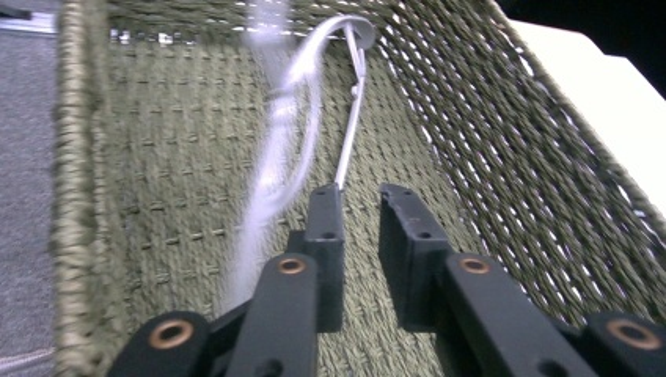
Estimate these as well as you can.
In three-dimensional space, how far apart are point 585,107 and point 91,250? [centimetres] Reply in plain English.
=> The direct distance between point 585,107 and point 91,250 works out to 61.4 centimetres.
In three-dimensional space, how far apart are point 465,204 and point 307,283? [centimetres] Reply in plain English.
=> The direct distance between point 465,204 and point 307,283 works out to 24.6 centimetres.
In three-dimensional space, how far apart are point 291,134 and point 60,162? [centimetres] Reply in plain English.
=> The direct distance between point 291,134 and point 60,162 works out to 18.5 centimetres.
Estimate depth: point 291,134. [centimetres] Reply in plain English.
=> From where the picture was taken, point 291,134 is about 26.8 centimetres away.
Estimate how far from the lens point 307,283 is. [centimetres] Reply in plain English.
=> Seen from the camera, point 307,283 lies at a depth of 6.7 centimetres.
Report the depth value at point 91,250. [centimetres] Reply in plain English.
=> The distance between the lens and point 91,250 is 9.0 centimetres.
